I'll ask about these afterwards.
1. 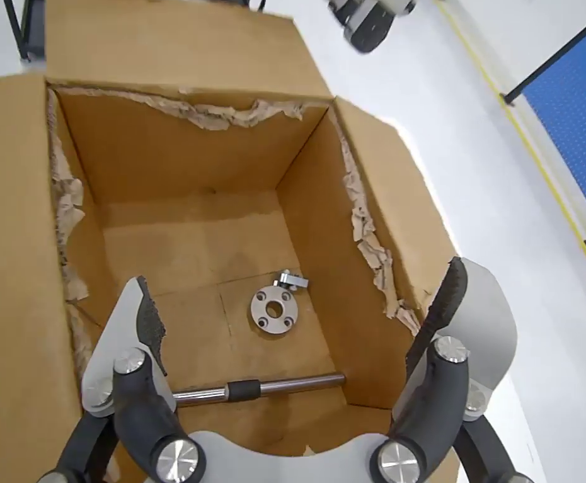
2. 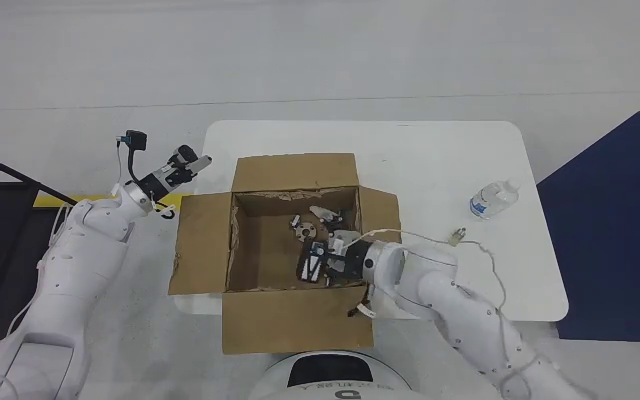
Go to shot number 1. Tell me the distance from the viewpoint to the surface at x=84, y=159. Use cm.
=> 26.7 centimeters
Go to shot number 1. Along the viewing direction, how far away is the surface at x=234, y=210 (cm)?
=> 38.9 centimeters
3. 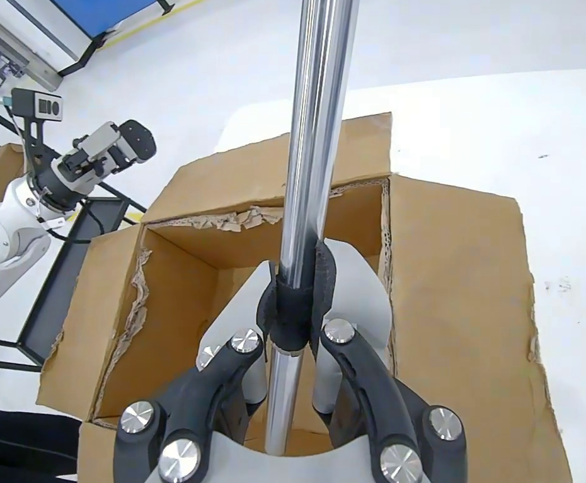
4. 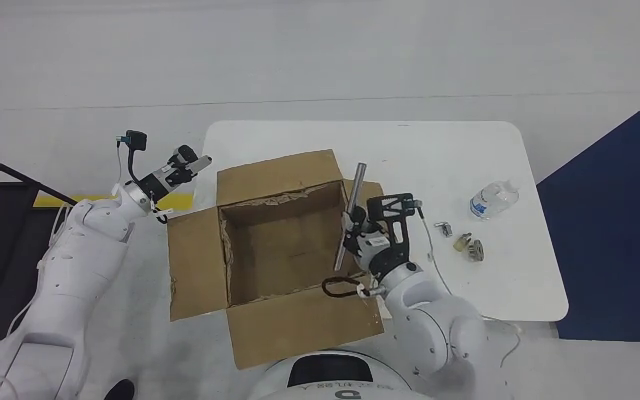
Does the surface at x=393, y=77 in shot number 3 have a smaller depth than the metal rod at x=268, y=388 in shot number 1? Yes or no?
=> no
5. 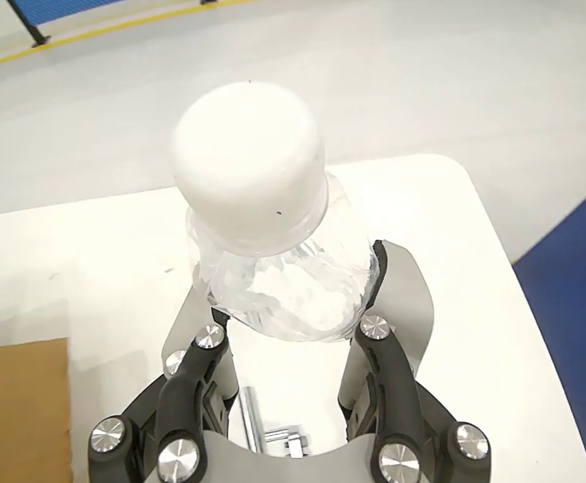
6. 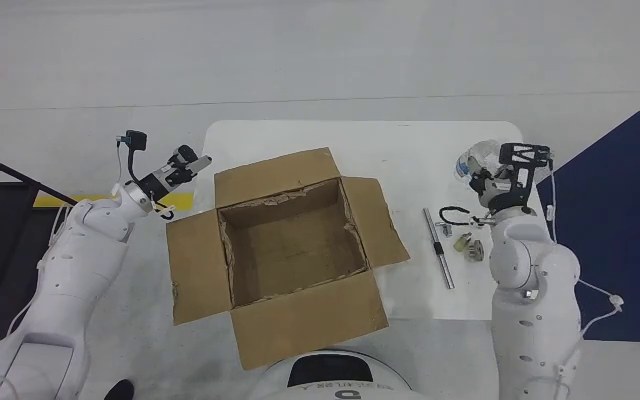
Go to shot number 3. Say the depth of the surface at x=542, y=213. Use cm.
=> 34.0 centimeters
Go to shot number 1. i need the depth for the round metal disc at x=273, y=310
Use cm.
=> 35.7 centimeters
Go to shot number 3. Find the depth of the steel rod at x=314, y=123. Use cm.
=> 10.6 centimeters
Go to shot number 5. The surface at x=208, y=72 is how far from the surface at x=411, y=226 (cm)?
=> 180.3 centimeters
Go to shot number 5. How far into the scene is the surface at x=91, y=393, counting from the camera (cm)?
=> 33.5 centimeters
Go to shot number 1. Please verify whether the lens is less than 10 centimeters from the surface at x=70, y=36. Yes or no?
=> no
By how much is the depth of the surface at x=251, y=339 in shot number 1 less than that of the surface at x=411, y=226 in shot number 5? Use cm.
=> 6.4 centimeters
